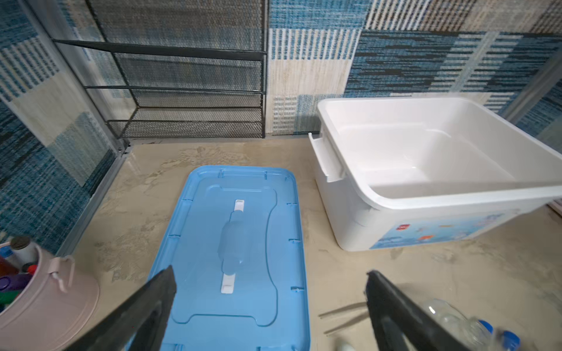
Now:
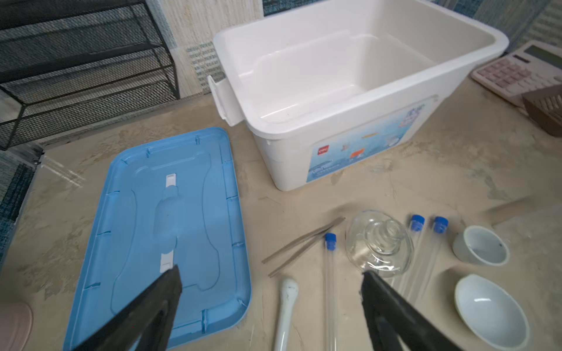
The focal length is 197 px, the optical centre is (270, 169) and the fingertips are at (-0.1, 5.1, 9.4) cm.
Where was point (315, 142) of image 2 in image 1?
[403, 219]
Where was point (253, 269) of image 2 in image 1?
[311, 321]
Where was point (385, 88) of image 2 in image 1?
[484, 195]
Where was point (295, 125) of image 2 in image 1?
[404, 205]
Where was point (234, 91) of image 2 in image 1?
[340, 152]
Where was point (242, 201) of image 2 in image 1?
[304, 247]
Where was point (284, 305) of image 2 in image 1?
out of view
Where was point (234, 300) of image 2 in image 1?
[288, 347]
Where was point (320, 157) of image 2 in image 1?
[395, 232]
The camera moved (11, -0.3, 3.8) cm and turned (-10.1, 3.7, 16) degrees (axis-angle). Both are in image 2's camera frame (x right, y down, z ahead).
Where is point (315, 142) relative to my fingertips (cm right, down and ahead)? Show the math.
Same point in image 1: (403, 219)
Lens distortion: small
Corrected for the turn = (403, 219) rotated by (10.1, -3.7, -16) degrees = (387, 148)
Parallax in x = 387 − 315 = 72 px
Pixels from centre = 387 − 270 = 117 px
Depth = (focal length × move right − pixels from centre × move ahead) / parallax = (197 × 11 − 117 × 3.8) / 72 = (2167 − 444.6) / 72 = 1722.4 / 72 = 23.9 cm
Right of the camera ≈ 5.6 cm
Down from the camera ≈ -3.1 cm
Offset = (right, down, depth) − fingertips = (5.6, -3.1, 23.9) − (-0.1, 5.1, 9.4) = (5.7, -8.2, 14.5) cm
Between the fingers? no
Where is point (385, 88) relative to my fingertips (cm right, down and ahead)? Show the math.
Same point in image 1: (484, 195)
Lens distortion: small
Corrected for the turn = (484, 195) rotated by (10.1, -3.7, -16) degrees = (456, 105)
Parallax in x = 456 − 385 = 71 px
Pixels from centre = 456 − 270 = 186 px
Depth = (focal length × move right − pixels from centre × move ahead) / parallax = (197 × 11 − 186 × 3.8) / 71 = (2167 − 706.8) / 71 = 1460.2 / 71 = 20.6 cm
Right of the camera ≈ 12.1 cm
Down from the camera ≈ -8.0 cm
Offset = (right, down, depth) − fingertips = (12.1, -8.0, 20.6) − (-0.1, 5.1, 9.4) = (12.2, -13.1, 11.2) cm
Between the fingers? no
